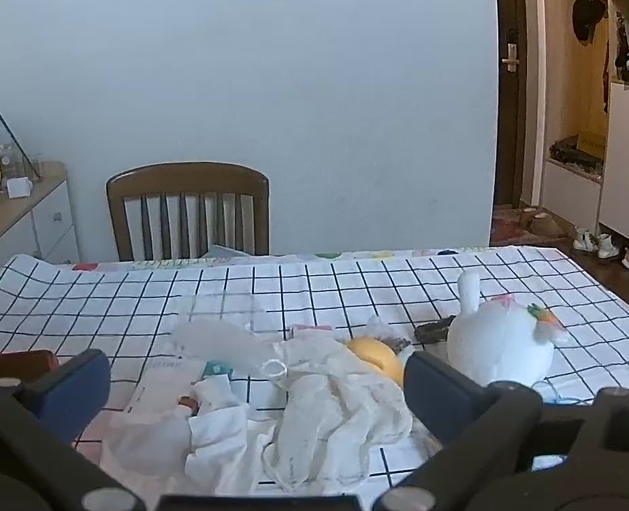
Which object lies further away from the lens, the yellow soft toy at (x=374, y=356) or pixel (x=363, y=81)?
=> Pixel (x=363, y=81).
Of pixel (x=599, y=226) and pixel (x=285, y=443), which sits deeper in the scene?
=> Pixel (x=599, y=226).
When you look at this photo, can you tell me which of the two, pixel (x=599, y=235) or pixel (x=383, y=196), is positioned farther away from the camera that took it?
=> Pixel (x=599, y=235).
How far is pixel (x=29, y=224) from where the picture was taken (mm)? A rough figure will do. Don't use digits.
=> One thousand seventeen millimetres.
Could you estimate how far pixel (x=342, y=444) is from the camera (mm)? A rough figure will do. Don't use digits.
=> Three hundred eighty-three millimetres.
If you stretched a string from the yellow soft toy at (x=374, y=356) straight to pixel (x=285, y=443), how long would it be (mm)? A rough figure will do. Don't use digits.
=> One hundred thirty millimetres.
